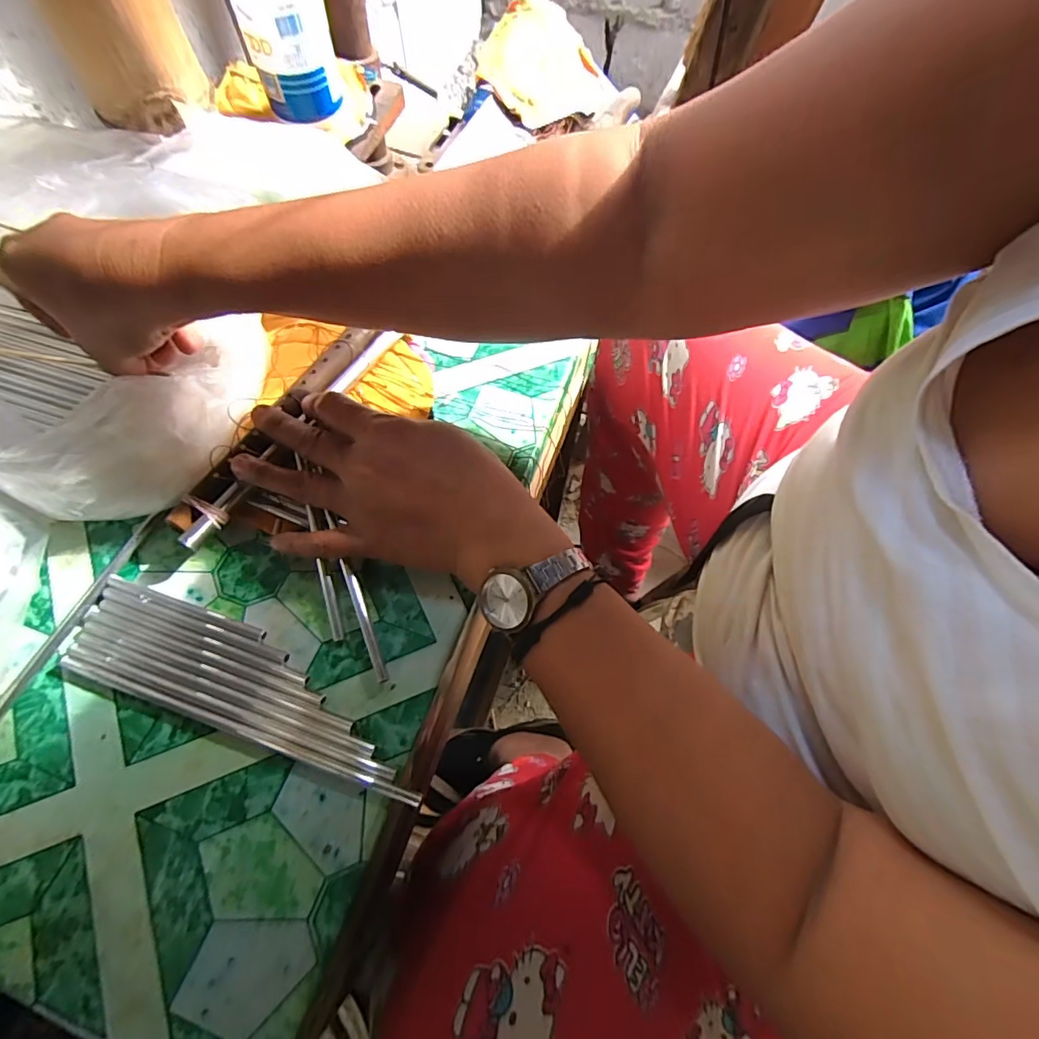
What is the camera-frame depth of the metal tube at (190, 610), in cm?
28.5
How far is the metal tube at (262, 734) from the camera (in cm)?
25.8
